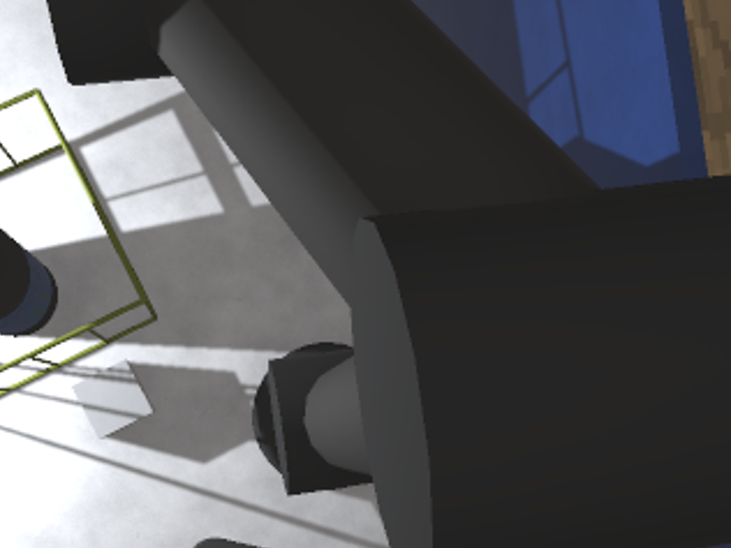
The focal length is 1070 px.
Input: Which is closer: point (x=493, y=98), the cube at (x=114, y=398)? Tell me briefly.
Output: Point (x=493, y=98) is nearer the lens.
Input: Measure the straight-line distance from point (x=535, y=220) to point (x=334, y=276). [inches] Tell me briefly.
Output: ~3.0 in
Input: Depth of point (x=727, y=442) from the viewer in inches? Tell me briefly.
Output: About 9.8 in from the camera.
